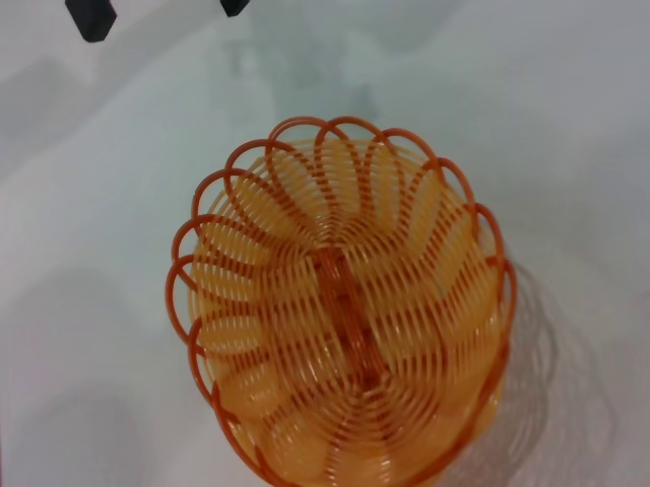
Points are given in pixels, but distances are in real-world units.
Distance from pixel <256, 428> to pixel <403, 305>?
0.082 m
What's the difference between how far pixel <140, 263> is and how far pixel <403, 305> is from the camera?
0.088 m
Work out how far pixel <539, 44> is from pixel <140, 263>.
0.283 m
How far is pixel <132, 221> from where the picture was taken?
0.382 m
